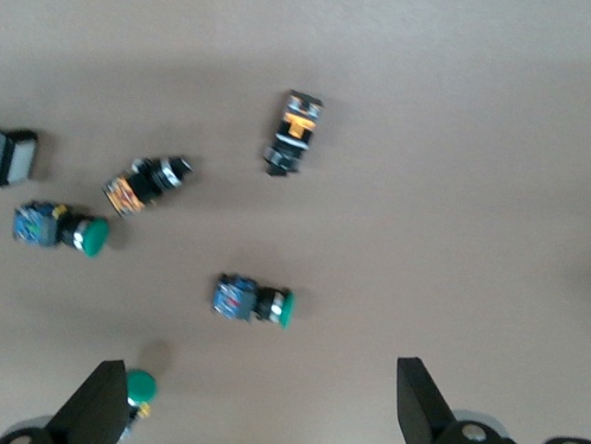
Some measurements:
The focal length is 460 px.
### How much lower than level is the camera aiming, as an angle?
68°

